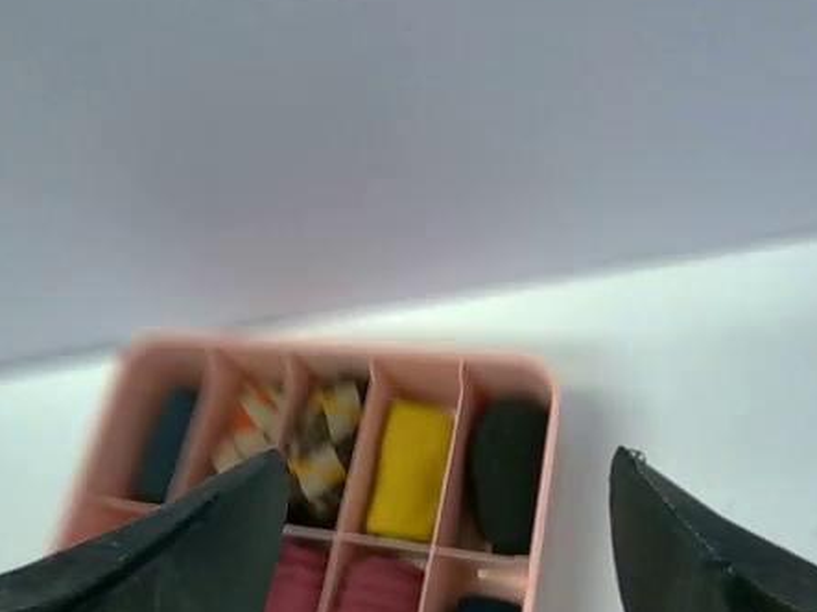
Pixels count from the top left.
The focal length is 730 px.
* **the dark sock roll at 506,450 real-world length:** 8.8 cm
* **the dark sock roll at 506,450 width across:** 4.1 cm
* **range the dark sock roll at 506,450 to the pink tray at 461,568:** 7.1 cm
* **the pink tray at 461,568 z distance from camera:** 40.6 cm
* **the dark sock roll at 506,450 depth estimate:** 41.6 cm
